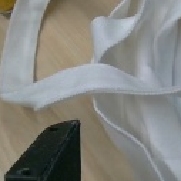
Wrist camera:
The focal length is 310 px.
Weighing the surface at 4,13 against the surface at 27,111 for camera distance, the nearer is the surface at 27,111.
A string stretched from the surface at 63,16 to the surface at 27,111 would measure 9.6 centimeters.
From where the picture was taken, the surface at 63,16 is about 27.8 centimeters away.
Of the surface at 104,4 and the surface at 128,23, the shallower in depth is the surface at 128,23.
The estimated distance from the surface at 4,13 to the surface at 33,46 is 5.6 centimeters.
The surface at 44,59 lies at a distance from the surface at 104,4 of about 7.2 centimeters.
